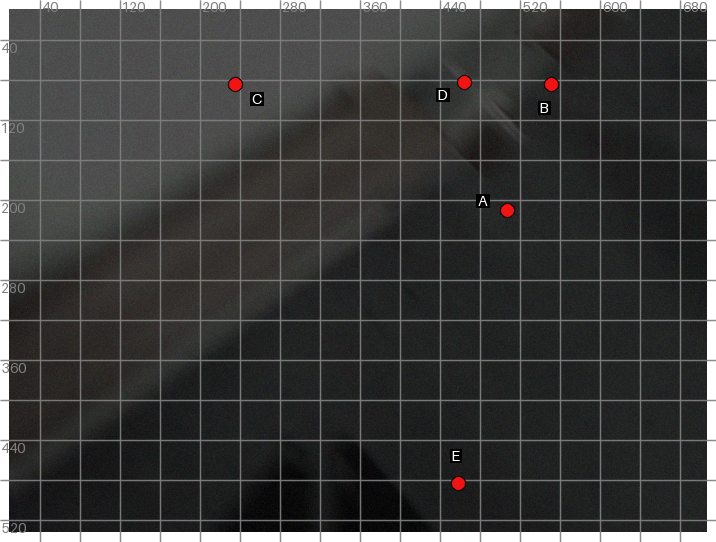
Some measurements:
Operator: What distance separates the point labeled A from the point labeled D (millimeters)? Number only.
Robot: 164
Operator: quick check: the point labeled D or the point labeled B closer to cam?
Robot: point labeled D
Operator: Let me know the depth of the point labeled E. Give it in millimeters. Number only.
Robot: 405
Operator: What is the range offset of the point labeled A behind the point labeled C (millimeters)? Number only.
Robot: 278
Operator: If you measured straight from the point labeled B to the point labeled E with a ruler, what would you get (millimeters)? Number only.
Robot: 242
